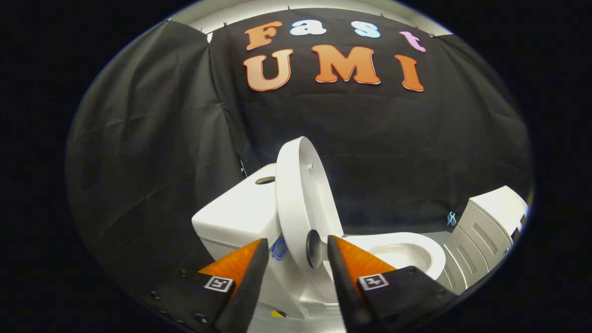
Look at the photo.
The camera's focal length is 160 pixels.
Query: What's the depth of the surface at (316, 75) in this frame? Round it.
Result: 0.88 meters.
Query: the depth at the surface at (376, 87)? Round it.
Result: 0.81 meters.
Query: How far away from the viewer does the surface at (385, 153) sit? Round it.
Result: 0.92 meters.
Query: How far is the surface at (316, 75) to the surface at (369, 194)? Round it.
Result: 0.98 meters.
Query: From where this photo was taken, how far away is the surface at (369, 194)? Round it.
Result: 1.03 meters.
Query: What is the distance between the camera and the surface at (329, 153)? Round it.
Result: 1.02 meters.
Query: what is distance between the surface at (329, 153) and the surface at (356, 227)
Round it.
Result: 0.71 meters.
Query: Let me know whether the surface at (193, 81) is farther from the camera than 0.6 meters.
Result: Yes.
